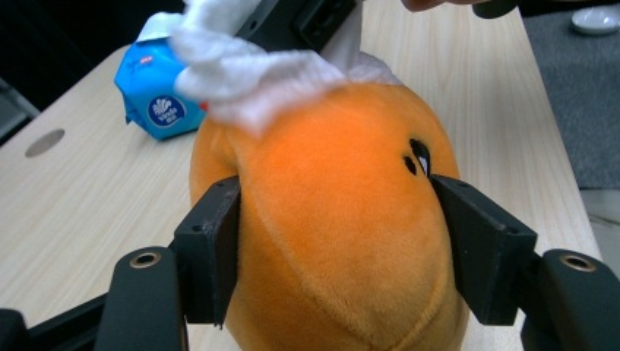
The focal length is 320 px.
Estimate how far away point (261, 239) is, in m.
0.073
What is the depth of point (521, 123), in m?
0.210
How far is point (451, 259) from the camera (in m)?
0.076
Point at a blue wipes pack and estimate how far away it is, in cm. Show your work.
Position in the image: (167, 113)
Endpoints: (142, 29), (170, 137)
Size in pixels = sqrt((170 - 142)^2 + (137 - 29)^2) = 112 px
Actual size: about 10.1 cm
Depth = focal length * actual size / size in pixels = 320 * 10.1 / 112 = 28.9 cm
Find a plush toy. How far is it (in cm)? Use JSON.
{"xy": [345, 288], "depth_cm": 6.4}
